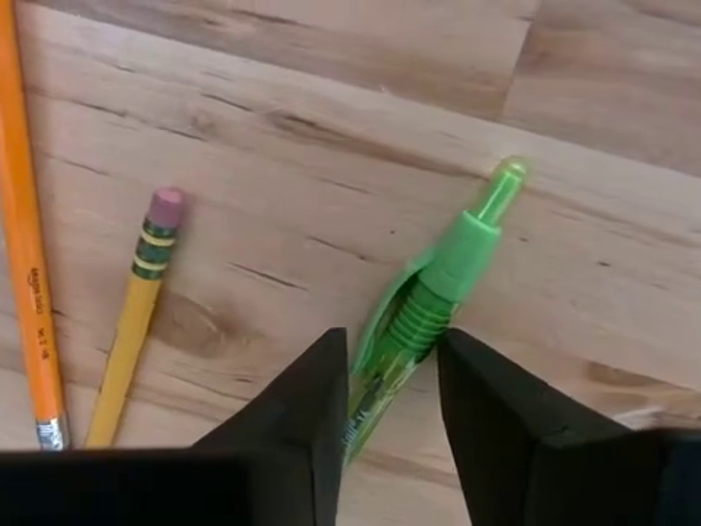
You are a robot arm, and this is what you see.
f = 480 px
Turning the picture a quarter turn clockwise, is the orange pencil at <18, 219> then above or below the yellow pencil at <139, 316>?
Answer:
Above.
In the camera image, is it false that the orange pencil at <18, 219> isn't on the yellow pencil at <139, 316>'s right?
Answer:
No.
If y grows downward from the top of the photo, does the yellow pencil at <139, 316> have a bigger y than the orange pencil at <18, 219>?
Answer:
Yes.
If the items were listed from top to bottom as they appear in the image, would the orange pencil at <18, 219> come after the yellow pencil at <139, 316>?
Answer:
No.
